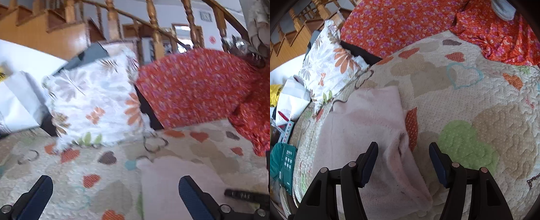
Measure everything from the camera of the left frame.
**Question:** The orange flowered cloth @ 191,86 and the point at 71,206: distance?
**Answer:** 26.9 inches

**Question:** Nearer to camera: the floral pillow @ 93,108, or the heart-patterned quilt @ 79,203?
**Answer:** The heart-patterned quilt

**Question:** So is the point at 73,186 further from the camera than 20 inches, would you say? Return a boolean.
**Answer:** False

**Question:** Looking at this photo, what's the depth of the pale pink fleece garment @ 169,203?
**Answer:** 11.3 inches

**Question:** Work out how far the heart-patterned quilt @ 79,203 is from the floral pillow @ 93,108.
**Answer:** 15.3 inches

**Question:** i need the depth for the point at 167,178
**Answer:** 13.7 inches

